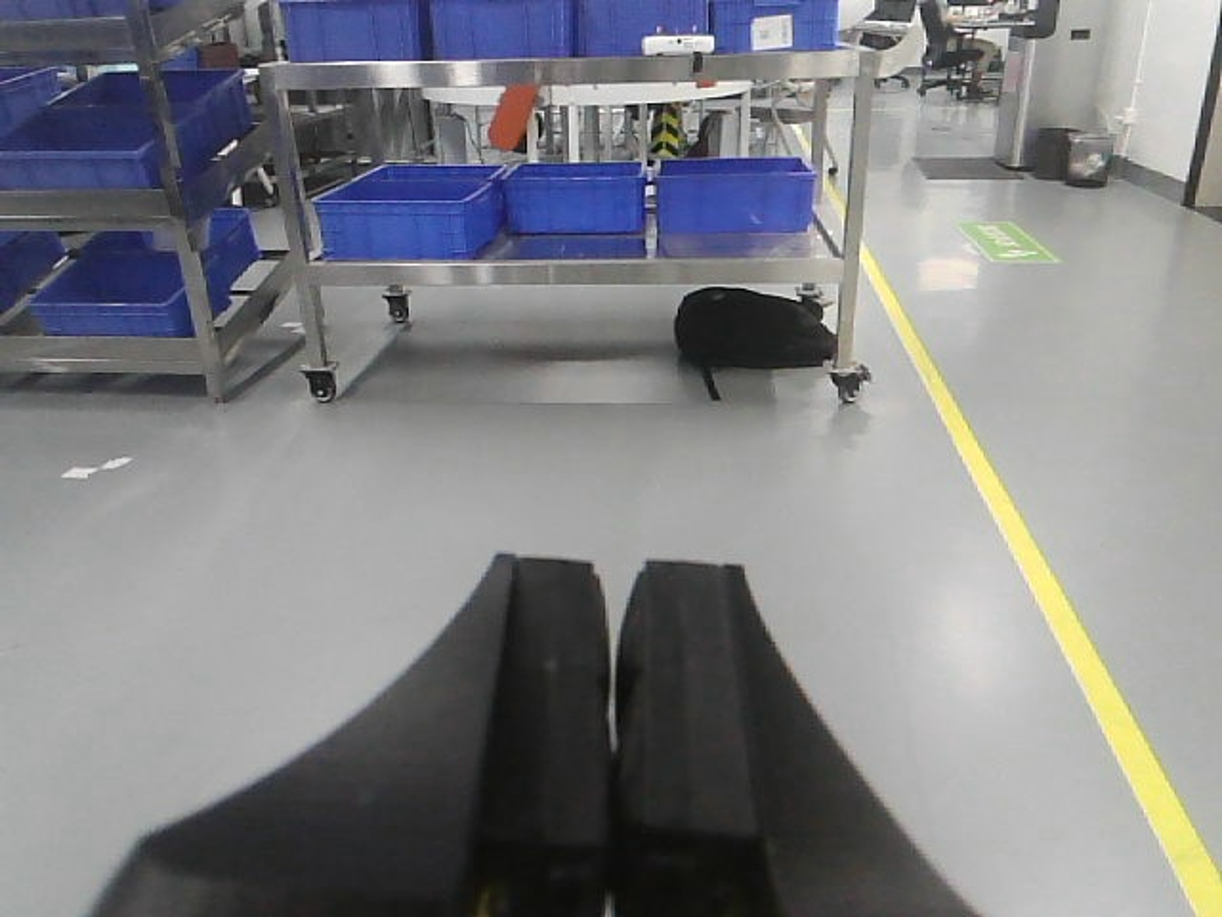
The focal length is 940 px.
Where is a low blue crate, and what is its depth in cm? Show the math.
Location: (472, 29)
Endpoints: (432, 29), (575, 29)
Size in pixels = 575 - 432 = 143 px
Real size ≈ 31.9 cm
Distance = focal length * real size / size in pixels = 940 * 31.9 / 143 = 209.7 cm
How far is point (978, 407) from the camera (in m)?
2.50
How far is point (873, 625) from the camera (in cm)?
169.0
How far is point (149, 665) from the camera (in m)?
1.57
